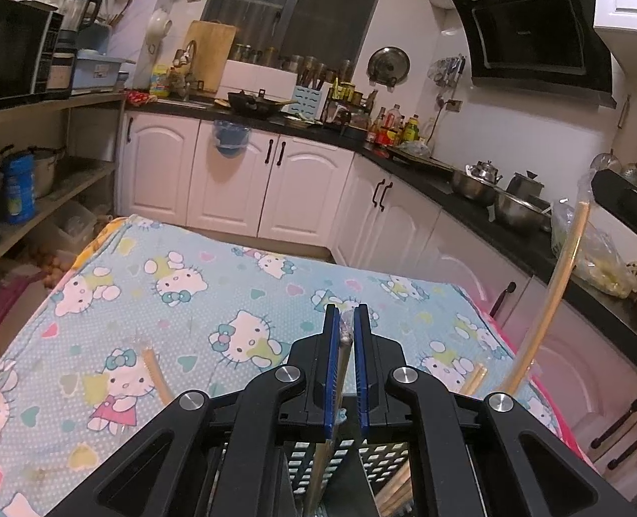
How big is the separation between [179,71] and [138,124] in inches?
18.12

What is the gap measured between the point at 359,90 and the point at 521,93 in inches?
43.82

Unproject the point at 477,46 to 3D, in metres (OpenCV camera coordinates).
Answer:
(0.808, -1.109, 1.162)

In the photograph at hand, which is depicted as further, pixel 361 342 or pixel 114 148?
pixel 114 148

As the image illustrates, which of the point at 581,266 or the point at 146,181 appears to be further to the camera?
the point at 146,181

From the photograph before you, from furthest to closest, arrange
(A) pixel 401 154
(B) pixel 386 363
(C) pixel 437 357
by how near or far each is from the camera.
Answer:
(A) pixel 401 154, (C) pixel 437 357, (B) pixel 386 363

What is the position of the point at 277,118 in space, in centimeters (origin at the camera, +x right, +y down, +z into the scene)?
(-23.4, -74.6, 152.5)

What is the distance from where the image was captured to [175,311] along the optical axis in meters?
0.39

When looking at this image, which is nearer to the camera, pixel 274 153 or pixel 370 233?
pixel 370 233

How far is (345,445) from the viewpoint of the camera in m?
0.18

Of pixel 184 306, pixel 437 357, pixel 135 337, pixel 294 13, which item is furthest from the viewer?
pixel 294 13

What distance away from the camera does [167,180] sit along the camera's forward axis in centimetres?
142.3

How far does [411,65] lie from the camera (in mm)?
1803

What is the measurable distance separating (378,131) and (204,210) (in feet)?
3.72

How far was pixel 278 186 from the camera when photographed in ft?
5.15

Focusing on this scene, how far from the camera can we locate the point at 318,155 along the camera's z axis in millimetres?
1529

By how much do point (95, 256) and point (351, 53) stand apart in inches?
81.38

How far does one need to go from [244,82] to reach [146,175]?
88.0cm

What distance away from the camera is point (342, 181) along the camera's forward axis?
5.302 feet

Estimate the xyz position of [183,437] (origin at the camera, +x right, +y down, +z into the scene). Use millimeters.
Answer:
(-31, 40, 56)

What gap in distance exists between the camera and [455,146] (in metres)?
1.57

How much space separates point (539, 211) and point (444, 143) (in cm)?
125.5

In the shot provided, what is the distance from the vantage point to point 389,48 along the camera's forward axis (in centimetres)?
169.9
